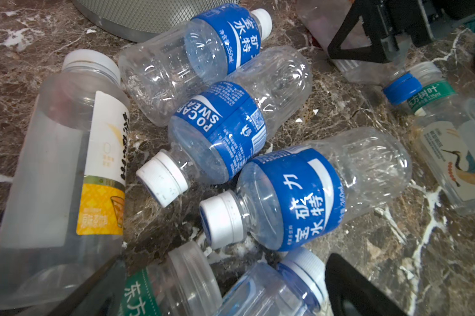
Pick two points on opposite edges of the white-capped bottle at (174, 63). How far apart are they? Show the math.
Actual size ≈ 12.3 cm
Opposite edges: (132, 96), (245, 8)
Size in the image = √((245 - 132)² + (96 - 8)²) = 143 px
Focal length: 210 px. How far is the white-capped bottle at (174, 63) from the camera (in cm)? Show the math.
Depth = focal length × actual size / size in the image = 210 × 12.3 / 143 = 18.1 cm
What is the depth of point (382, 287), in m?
0.179
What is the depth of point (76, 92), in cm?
13.5
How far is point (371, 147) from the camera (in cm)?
15.9
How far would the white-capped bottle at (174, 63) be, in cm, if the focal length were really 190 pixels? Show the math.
Depth = focal length × actual size / size in the image = 190 × 12.3 / 143 = 16.3 cm
